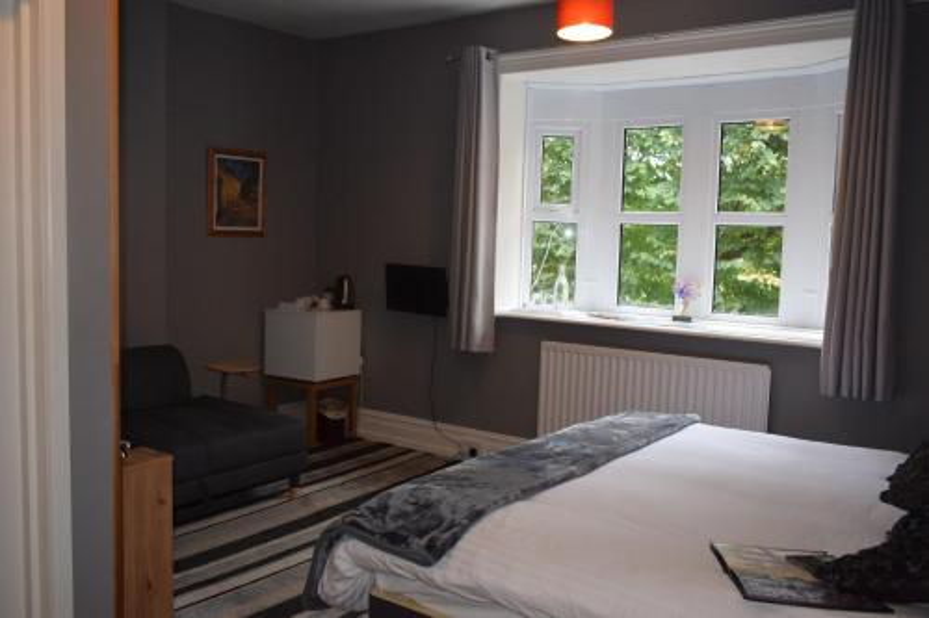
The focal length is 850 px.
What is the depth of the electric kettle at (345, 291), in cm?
545.7
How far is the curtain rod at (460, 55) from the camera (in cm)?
497.7
